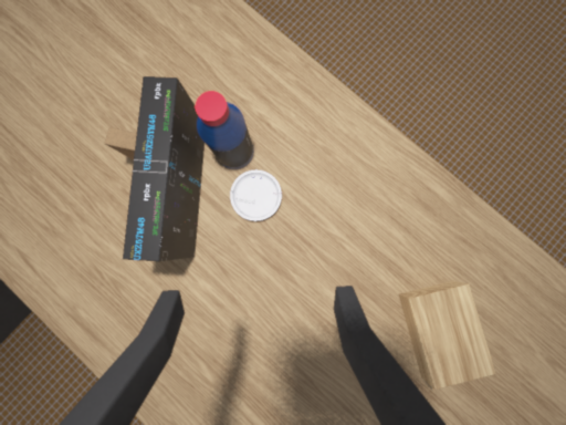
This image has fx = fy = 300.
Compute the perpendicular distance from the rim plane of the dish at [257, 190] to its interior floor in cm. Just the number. 1.0
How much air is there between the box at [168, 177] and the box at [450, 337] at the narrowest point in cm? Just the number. 28.0
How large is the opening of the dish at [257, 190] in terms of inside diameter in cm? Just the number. 6.3
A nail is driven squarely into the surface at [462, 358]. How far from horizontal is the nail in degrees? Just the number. 90
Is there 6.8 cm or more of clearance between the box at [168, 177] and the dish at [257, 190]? no
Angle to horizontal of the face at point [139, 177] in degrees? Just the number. 0
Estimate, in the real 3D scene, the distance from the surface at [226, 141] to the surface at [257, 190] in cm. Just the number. 11.2
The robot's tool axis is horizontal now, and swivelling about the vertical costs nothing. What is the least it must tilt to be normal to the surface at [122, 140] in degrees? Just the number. 89
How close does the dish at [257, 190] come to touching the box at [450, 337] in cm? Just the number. 19.9
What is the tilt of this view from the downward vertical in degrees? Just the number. 6
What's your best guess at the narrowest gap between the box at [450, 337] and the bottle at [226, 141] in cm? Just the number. 27.1
